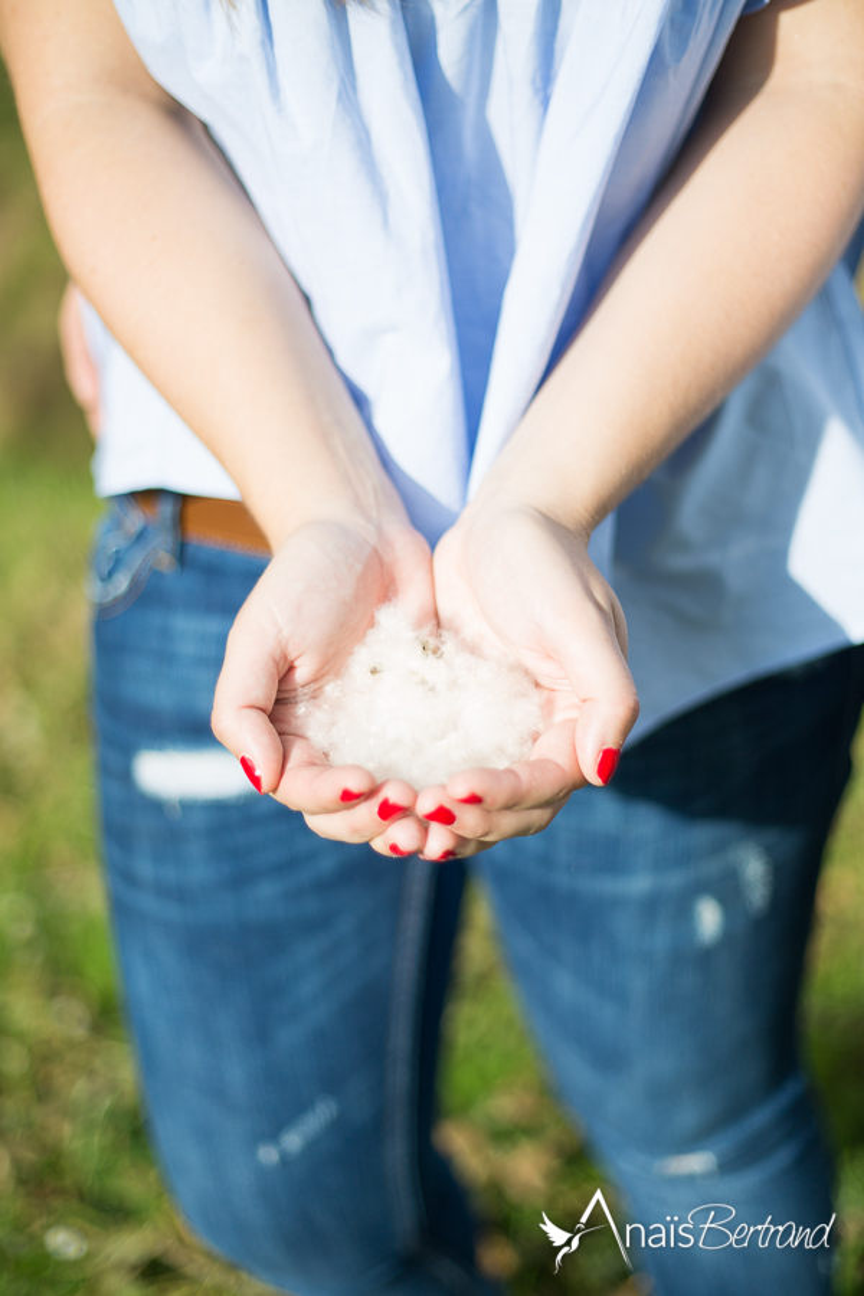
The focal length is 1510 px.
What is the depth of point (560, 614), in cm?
53.0
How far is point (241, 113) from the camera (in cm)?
57.2
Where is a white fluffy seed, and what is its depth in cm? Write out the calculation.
Pixel: (422, 707)
Edge pixels: (301, 699), (540, 713)
Apparent span = √((540 − 301)² + (713 − 699)²) = 239 px
Physical span ≈ 9.5 cm
Distance from the camera = focal length × physical span ÷ apparent span = 1510 × 9.5 ÷ 239 = 60.0 cm
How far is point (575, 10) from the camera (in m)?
0.56
